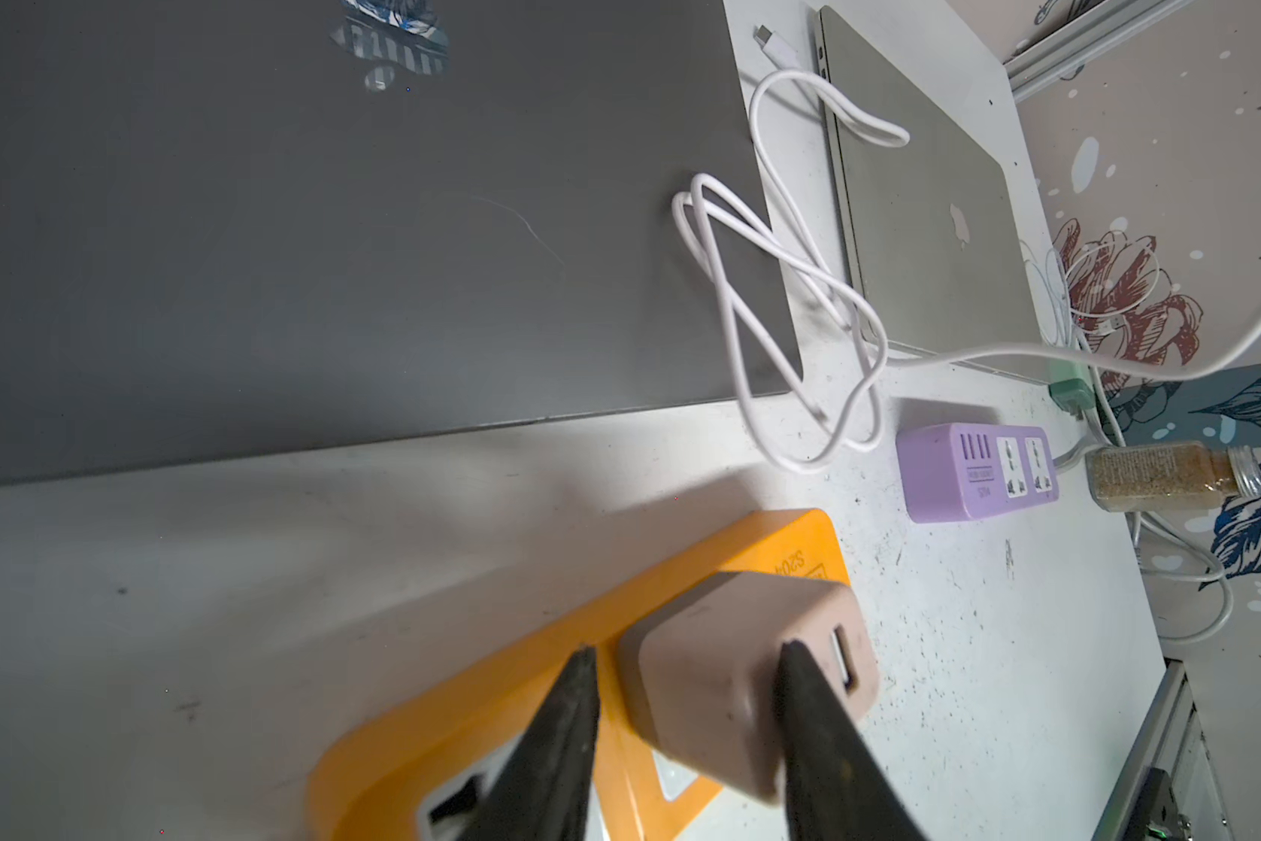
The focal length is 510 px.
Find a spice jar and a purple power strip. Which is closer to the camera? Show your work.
Spice jar: at (1162, 475), depth ≈ 46.7 cm
Purple power strip: at (977, 472), depth ≈ 27.5 cm
Depths: 27.5 < 46.7
Closer: purple power strip
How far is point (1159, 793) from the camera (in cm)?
41.1
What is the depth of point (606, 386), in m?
0.160
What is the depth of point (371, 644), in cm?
11.7
